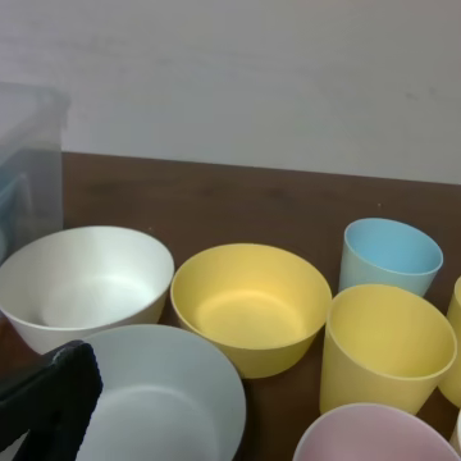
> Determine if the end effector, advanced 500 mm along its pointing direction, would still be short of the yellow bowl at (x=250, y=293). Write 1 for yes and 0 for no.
0
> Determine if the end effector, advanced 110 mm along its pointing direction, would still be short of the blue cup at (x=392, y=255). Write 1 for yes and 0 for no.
1
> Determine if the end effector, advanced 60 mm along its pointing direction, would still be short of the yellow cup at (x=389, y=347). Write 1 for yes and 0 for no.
1
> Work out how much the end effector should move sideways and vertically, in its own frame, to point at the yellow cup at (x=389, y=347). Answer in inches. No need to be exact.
3 right, 5 down
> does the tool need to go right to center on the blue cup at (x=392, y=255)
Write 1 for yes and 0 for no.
1
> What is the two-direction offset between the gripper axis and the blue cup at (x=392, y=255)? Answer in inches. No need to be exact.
3 right, 4 down
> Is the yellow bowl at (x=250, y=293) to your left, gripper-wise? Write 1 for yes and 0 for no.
1
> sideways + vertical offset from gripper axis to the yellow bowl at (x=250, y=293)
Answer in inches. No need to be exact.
1 left, 5 down
